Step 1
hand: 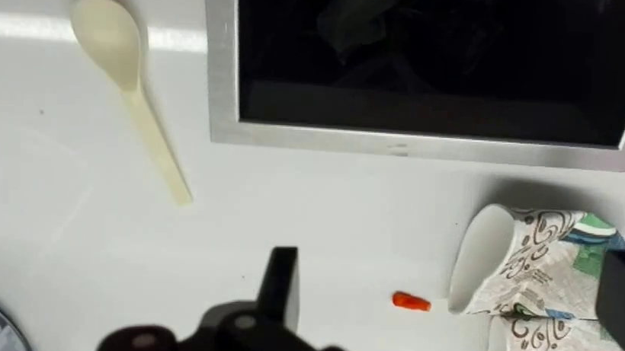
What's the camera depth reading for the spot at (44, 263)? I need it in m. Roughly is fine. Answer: 0.42
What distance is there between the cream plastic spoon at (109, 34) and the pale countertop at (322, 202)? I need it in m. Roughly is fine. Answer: 0.17
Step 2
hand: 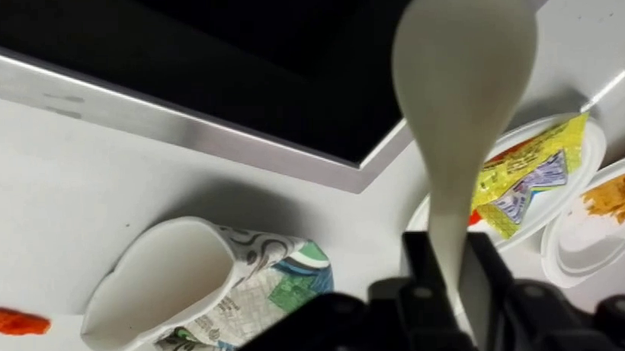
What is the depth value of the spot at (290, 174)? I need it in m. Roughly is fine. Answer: 0.28
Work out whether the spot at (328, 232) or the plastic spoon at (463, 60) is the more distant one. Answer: spot at (328, 232)
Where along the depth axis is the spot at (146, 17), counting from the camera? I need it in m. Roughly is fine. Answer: 0.20
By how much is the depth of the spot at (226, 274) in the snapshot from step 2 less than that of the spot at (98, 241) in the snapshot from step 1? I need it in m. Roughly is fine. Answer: 0.17
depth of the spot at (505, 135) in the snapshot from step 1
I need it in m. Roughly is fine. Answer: 0.37
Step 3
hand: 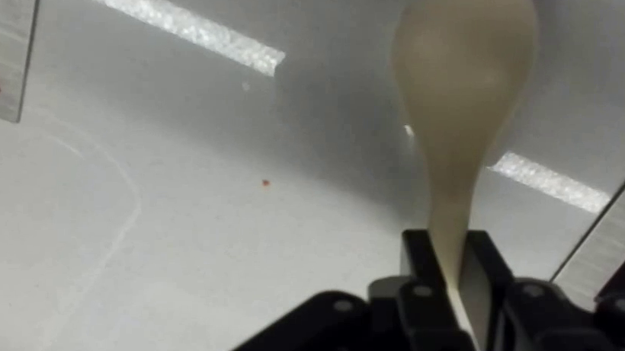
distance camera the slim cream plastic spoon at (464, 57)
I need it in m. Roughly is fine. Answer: 0.14
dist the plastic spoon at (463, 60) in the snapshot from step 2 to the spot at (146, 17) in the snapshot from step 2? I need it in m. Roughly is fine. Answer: 0.11
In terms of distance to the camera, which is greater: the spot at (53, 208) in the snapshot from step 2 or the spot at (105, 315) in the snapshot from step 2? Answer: spot at (105, 315) in the snapshot from step 2
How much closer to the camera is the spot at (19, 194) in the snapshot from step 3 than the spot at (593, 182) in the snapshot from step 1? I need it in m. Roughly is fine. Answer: 0.20
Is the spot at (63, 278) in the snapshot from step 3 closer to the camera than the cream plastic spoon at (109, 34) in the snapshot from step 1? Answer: yes
